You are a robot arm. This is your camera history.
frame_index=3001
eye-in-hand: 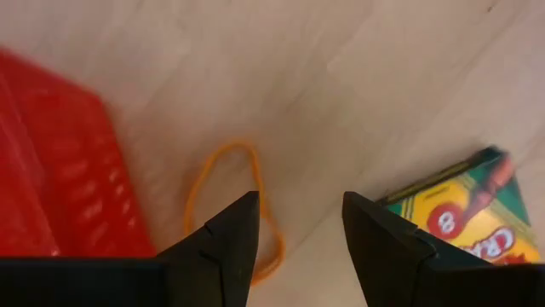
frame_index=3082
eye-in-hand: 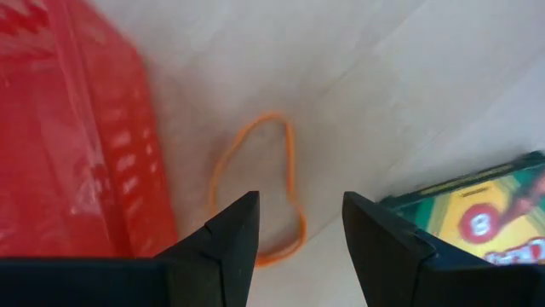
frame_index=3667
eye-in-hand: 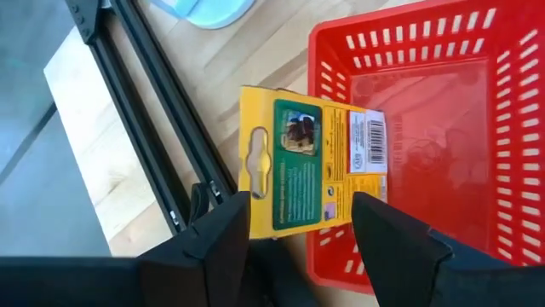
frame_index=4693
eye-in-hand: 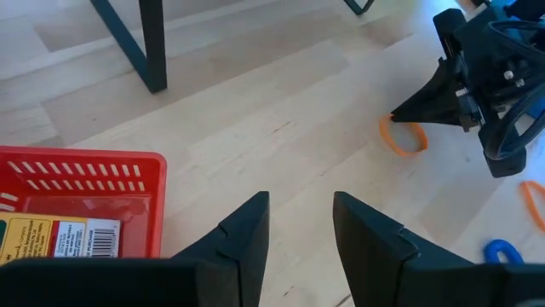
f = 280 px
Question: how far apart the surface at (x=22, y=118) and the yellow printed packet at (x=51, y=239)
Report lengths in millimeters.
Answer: 123 millimeters

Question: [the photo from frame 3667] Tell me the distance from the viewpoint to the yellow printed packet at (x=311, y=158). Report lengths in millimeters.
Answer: 144 millimeters

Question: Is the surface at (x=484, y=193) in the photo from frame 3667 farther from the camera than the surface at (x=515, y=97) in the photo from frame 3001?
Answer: yes

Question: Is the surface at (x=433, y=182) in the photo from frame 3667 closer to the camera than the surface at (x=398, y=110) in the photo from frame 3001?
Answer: no

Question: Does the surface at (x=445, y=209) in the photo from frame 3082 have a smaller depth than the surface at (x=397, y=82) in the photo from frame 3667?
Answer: yes

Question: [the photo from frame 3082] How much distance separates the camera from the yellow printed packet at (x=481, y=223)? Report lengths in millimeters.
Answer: 115 millimeters

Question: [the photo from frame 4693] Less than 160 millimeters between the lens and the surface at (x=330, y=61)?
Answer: no

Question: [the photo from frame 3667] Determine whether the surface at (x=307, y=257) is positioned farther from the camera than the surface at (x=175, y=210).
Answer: no

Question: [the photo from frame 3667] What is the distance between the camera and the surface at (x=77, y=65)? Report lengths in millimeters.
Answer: 366 millimeters

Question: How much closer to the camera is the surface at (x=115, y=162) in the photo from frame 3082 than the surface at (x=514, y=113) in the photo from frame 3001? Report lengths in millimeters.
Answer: 47 millimeters

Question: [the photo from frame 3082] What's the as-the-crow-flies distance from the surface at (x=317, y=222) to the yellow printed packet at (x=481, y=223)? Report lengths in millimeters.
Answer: 69 millimeters

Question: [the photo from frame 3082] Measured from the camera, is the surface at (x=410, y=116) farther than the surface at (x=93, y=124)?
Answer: yes

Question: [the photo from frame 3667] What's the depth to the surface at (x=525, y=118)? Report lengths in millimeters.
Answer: 140 millimeters

